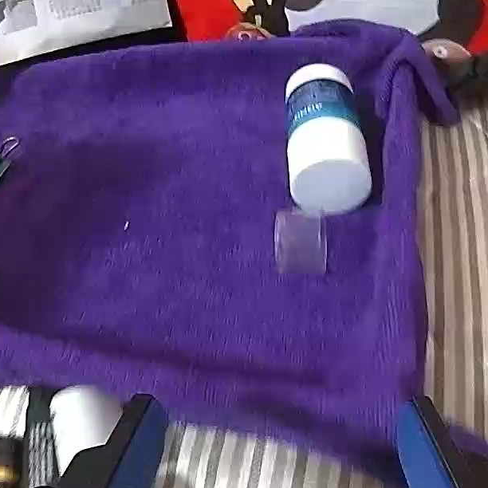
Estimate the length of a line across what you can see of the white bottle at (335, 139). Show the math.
Real size ~ 3.5 cm
Edge pixels: (286, 143), (365, 137)
Size in the image = sqrt((365 - 286)**2 + (143 - 137)**2) = 79 px
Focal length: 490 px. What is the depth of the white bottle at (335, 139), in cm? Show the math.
Depth = focal length * real size / size in the image = 490 * 3.5 / 79 = 21.7 cm
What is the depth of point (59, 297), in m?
0.221
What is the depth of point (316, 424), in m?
0.144
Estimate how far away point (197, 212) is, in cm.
23.6
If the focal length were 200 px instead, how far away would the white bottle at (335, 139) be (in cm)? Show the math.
Depth = focal length * real size / size in the image = 200 * 3.5 / 79 = 8.9 cm
